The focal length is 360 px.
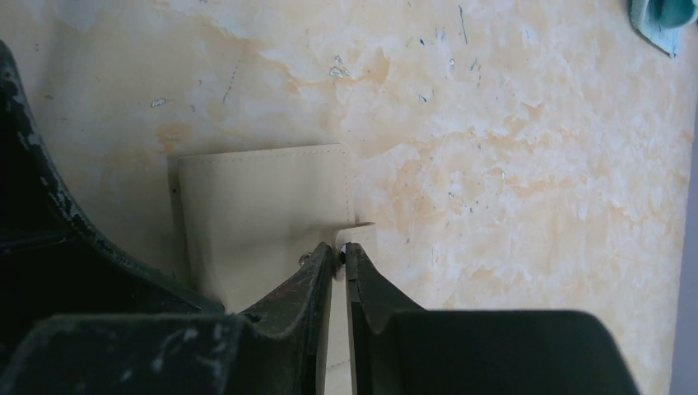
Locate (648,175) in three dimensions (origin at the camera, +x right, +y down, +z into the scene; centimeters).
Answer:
(30.2, -2.4, 35.5)

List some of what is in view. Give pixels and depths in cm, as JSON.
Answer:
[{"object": "sleeve", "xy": [256, 214], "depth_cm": 14.7}]

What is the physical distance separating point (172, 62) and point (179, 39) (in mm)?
11

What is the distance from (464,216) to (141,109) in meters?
0.187

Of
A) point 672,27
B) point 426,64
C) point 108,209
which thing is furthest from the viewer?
point 672,27

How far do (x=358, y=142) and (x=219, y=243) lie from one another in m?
0.090

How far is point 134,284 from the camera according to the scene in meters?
0.100

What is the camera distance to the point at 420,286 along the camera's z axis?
0.213m

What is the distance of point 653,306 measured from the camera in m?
0.361

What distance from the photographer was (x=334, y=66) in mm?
185

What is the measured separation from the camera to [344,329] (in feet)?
0.592

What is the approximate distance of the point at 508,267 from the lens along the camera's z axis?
0.825 ft

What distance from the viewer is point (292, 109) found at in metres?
0.174

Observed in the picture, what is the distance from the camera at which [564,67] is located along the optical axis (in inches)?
11.17

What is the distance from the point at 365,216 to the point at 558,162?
18.4cm

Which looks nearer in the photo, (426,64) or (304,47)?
(304,47)

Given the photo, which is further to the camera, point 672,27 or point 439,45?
point 672,27

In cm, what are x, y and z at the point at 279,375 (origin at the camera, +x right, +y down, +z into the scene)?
(-1.0, 2.6, 5.2)
